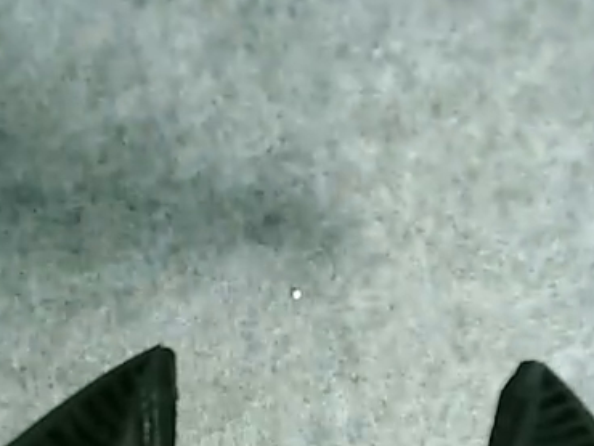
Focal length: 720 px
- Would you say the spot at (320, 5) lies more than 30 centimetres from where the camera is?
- No
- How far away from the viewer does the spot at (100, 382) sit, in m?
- From the lens, the spot at (100, 382) is about 0.113 metres away.
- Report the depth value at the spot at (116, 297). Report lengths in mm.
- The range from the camera to the spot at (116, 297) is 153 millimetres.
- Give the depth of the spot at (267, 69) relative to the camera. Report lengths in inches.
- The z-distance from the camera to the spot at (267, 69) is 5.7 inches.
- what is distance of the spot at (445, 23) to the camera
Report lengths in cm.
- Measured from the camera, the spot at (445, 23) is 14.8 centimetres away.
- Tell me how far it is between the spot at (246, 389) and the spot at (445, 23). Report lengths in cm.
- As the crow flies, the spot at (246, 389) to the spot at (445, 23) is 8.8 centimetres.
